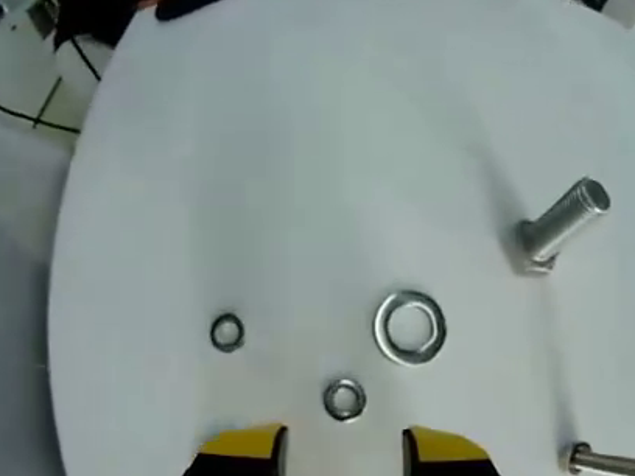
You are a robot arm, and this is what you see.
<question>Sweeping a sheet leftward across the whole view, which ends up covered first: the small washer at column 343, row 399 or the large upright bolt at column 561, row 223?</question>
<answer>the large upright bolt</answer>
<question>Seen by the camera, which item is not farther left, the large washer at column 413, row 329 or the large upright bolt at column 561, row 223?</question>
<answer>the large upright bolt</answer>
<question>Suppose a toy car drives from the large washer at column 413, row 329 straight to the photo's right side. Does it have to cross the middle of the photo?</question>
<answer>no</answer>
